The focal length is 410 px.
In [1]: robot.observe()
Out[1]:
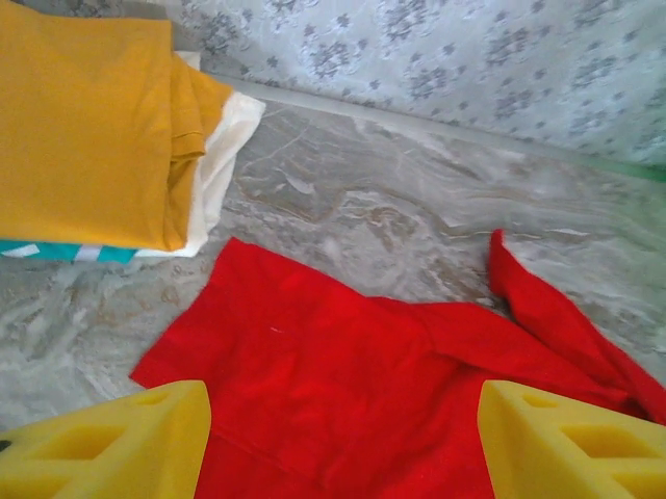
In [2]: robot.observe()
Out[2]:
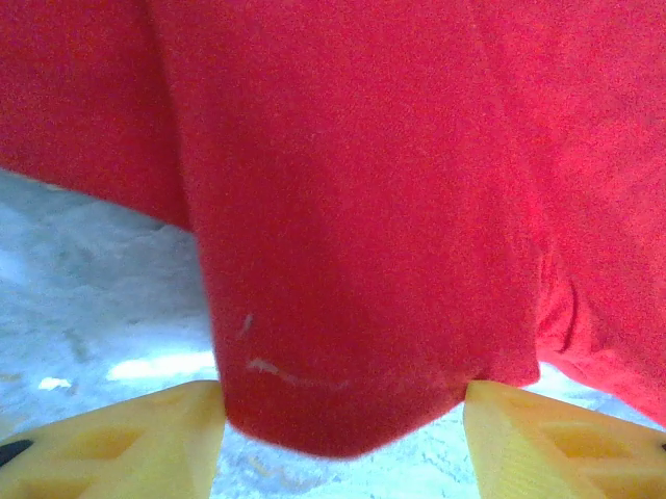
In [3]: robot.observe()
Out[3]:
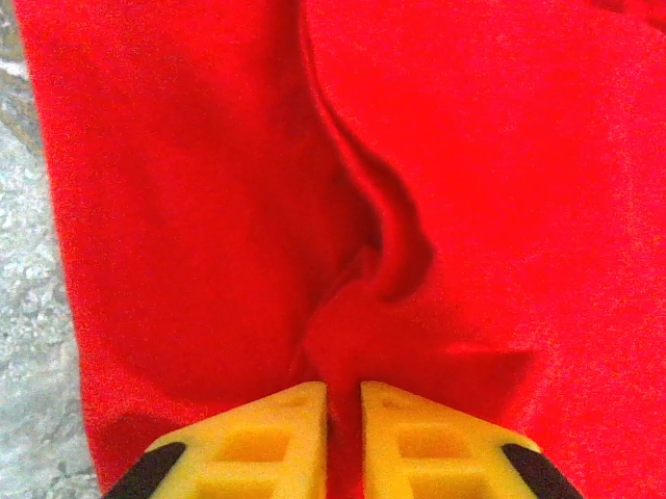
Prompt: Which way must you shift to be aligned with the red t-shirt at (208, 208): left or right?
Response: left

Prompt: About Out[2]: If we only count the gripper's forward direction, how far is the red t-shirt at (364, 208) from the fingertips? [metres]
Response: 0.028

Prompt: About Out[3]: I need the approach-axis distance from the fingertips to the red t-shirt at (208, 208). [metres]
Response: 0.015

